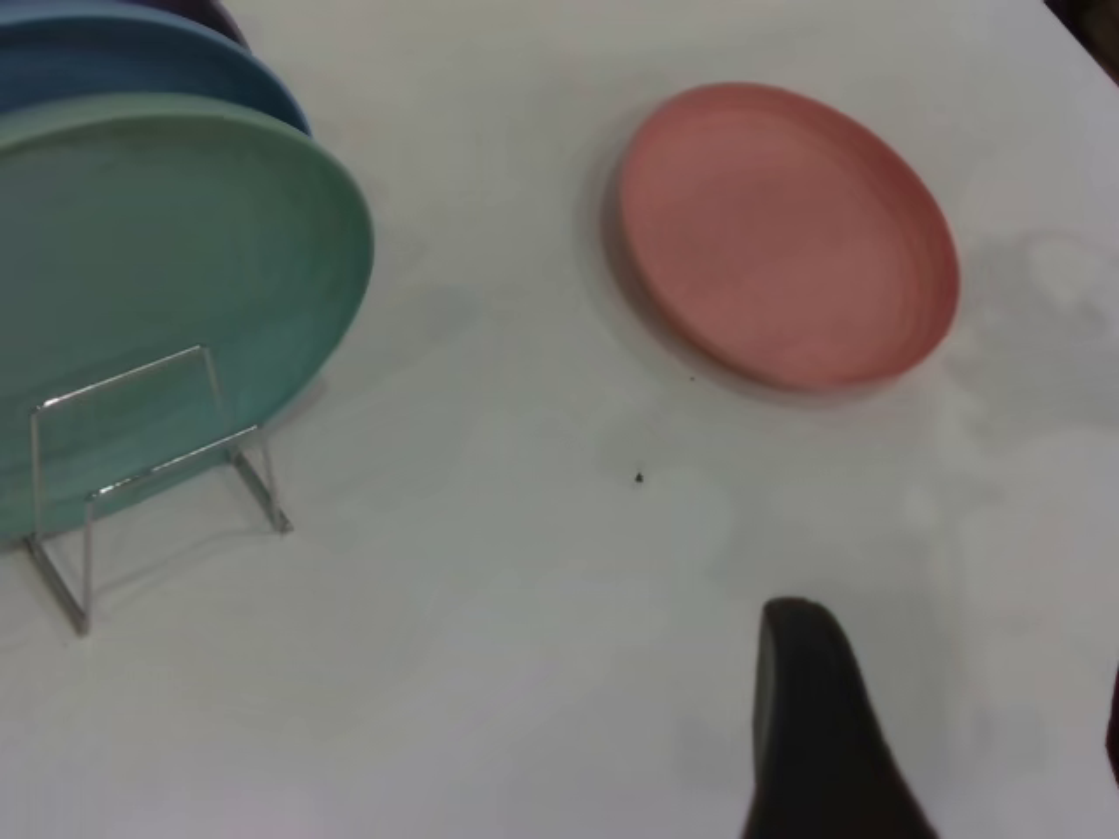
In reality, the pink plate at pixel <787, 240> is 201mm wide.
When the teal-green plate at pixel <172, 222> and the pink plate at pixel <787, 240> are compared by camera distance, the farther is the pink plate.
